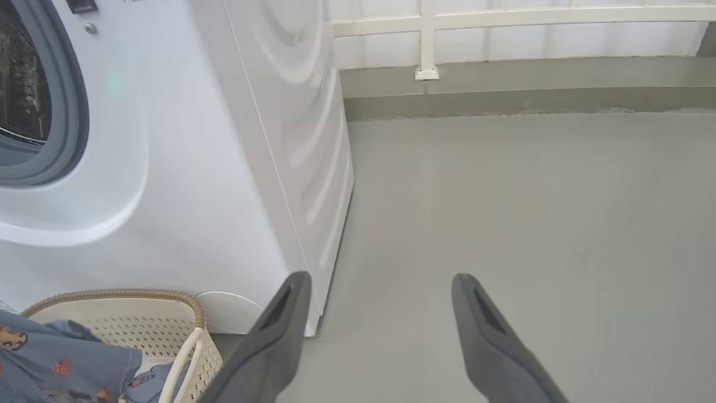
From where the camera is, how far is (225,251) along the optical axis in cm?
39.7

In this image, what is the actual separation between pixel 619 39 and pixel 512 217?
29.01 inches

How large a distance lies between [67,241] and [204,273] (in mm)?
172

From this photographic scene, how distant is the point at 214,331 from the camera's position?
52.1 centimetres

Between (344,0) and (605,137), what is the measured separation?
71.2 cm

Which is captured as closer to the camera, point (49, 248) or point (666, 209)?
point (49, 248)

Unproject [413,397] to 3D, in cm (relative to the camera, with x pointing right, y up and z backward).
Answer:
(6.8, -24.1, -41.9)

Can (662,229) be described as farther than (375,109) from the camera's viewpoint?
No

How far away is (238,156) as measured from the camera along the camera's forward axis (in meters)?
0.314

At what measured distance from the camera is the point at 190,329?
0.480m

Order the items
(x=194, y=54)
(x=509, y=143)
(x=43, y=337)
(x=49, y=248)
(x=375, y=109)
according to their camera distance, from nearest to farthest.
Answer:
(x=194, y=54) → (x=43, y=337) → (x=49, y=248) → (x=509, y=143) → (x=375, y=109)

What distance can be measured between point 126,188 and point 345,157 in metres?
0.385

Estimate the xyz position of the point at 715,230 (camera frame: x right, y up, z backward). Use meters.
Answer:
(0.588, -0.047, -0.546)

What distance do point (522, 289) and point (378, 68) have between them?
808mm

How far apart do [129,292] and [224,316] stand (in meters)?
0.124

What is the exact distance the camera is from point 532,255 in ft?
1.854

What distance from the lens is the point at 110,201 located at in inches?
15.39

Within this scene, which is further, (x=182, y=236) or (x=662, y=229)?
(x=662, y=229)

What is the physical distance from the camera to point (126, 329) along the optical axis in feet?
1.642

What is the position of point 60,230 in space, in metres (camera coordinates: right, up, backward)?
(-0.363, -0.035, -0.434)

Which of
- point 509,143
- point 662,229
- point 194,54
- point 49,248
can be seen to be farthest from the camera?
point 509,143

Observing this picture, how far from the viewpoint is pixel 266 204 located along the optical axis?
1.158ft

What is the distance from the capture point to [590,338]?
442 millimetres
